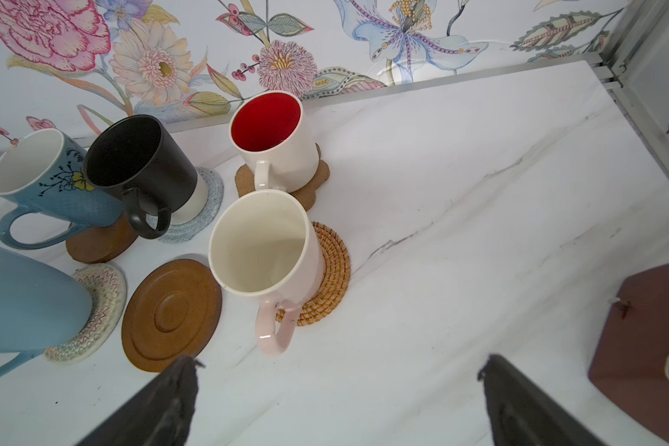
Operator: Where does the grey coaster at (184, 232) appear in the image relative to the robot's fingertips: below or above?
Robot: Above
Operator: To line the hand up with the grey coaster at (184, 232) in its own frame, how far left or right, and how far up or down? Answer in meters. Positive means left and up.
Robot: 0.195, -0.098
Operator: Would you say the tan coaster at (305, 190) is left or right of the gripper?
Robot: left
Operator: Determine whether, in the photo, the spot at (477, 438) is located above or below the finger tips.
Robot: Below
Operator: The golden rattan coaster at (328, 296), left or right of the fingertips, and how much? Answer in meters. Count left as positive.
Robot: 0.012
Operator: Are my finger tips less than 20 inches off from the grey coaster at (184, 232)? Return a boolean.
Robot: True
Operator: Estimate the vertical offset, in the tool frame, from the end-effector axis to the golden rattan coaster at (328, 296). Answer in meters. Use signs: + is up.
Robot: -0.118
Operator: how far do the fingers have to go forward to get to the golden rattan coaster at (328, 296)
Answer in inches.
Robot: 6.5
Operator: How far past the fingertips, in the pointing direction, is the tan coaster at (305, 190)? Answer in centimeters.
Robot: 26.9
